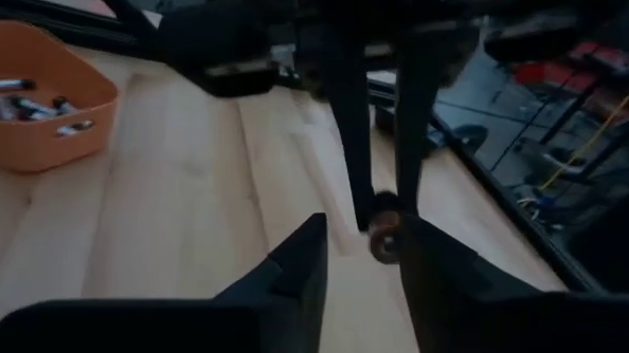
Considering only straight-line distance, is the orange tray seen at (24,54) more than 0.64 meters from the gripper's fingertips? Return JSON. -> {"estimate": false}
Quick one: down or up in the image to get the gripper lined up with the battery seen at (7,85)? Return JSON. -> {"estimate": "up"}
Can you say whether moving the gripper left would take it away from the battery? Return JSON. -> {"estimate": false}
